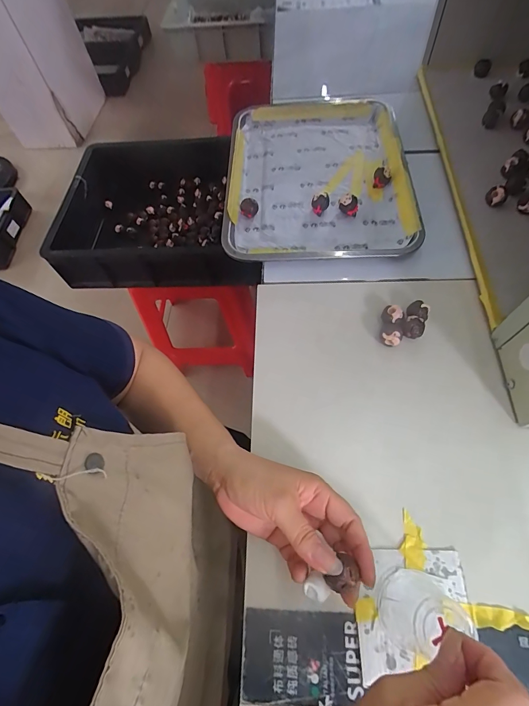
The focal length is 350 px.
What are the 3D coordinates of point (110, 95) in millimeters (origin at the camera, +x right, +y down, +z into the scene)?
(-995, -1662, 2234)

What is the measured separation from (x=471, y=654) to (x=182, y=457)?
0.225 metres

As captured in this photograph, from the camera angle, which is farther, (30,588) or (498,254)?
(498,254)

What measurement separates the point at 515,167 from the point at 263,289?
40.3cm

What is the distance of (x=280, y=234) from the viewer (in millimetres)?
477

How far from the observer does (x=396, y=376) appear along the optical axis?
37.8 centimetres

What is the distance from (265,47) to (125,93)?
4.702 feet

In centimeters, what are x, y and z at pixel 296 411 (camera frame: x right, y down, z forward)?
(3.4, 6.2, 36.7)

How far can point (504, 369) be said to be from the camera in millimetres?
367

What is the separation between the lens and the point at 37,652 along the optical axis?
17.7 cm

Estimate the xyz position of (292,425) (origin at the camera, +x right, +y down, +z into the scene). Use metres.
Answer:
(0.030, 0.075, 0.360)

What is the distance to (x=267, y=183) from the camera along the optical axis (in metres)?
0.530

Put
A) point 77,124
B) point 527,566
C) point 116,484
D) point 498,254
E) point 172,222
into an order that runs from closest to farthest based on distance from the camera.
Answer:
point 116,484
point 527,566
point 498,254
point 172,222
point 77,124

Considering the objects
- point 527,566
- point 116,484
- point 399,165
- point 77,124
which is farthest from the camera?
point 77,124

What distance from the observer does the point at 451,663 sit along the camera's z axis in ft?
0.675

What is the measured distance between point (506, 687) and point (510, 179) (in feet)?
1.822

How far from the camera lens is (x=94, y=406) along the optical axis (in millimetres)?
251

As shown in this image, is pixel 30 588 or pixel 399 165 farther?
pixel 399 165

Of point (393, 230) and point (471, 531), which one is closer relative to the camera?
point (471, 531)

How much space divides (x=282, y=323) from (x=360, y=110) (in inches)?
18.39

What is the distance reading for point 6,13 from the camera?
1.541 metres

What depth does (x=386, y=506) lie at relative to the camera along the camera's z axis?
320mm

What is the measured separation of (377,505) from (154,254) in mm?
645
